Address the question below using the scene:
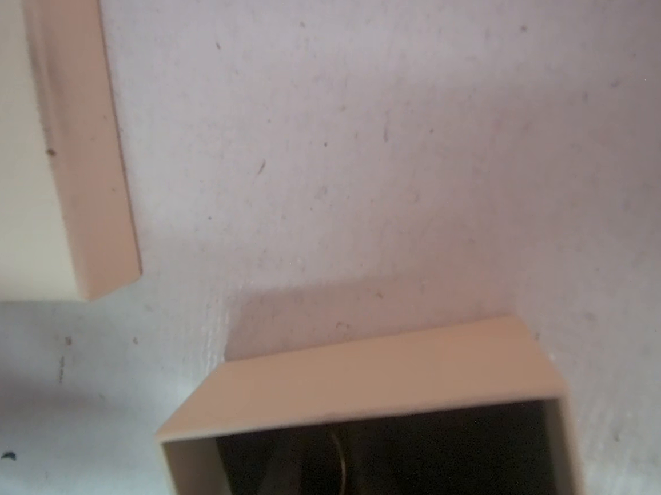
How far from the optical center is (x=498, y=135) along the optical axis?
0.303 ft

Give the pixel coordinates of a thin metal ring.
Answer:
(342, 473)

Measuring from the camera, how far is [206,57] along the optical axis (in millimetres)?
101

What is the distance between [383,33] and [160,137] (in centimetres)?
6.7

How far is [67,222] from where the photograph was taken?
0.331 ft

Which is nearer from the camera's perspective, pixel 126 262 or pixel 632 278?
pixel 632 278

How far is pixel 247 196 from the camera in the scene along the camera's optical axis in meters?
0.107

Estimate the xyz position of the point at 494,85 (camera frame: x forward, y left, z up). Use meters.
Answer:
(0.090, -0.039, 0.036)

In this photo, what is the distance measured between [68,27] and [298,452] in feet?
0.378

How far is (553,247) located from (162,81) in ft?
0.364

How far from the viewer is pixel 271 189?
0.105m

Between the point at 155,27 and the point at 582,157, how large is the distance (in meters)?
0.114

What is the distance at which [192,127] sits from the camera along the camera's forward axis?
106mm

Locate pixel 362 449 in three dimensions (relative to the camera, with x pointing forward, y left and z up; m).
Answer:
(0.086, -0.007, -0.041)

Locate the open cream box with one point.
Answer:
(365, 379)

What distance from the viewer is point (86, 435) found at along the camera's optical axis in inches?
5.44

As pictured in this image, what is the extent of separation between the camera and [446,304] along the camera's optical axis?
0.104m
